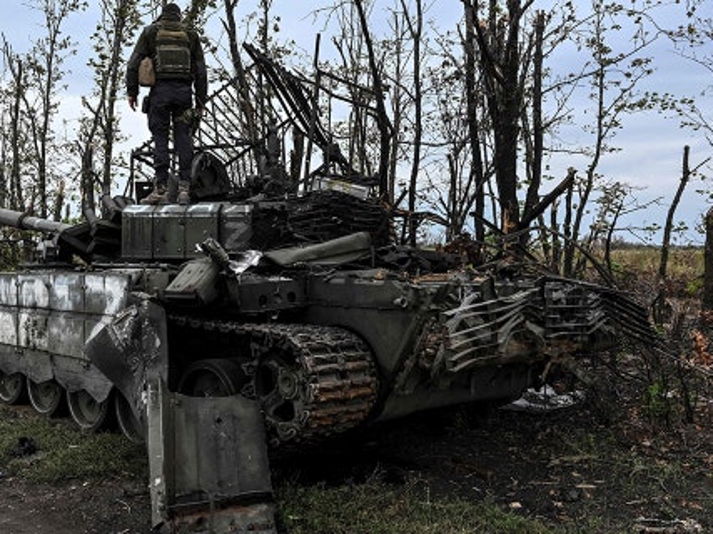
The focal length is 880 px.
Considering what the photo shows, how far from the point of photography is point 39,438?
26.9 feet

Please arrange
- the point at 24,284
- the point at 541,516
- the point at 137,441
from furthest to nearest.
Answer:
1. the point at 24,284
2. the point at 137,441
3. the point at 541,516

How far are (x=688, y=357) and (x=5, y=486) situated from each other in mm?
6459

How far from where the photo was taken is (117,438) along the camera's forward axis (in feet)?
26.7

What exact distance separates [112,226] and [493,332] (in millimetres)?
5071

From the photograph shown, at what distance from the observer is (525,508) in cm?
612

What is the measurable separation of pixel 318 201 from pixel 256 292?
6.38 ft

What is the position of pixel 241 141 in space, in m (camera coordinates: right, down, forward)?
(-1.32, -1.45, 9.99)

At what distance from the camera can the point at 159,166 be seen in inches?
379

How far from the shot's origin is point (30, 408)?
32.8 ft

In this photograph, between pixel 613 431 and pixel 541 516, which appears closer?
pixel 541 516

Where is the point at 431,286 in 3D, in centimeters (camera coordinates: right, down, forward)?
(51, 13, 608)

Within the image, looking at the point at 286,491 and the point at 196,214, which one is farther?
the point at 196,214

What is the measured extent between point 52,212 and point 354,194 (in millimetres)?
17131

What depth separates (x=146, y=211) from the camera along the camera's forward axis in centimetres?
872

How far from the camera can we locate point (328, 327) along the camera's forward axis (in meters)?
6.45

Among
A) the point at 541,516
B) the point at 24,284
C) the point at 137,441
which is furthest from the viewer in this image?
the point at 24,284

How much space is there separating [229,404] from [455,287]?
1808 mm

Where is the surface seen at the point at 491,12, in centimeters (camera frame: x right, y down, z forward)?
(184, -347, 1211)

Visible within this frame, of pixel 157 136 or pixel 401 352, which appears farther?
pixel 157 136

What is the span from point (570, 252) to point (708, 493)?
8464 mm

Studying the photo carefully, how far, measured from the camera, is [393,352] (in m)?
6.15

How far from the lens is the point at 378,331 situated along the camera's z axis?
625cm
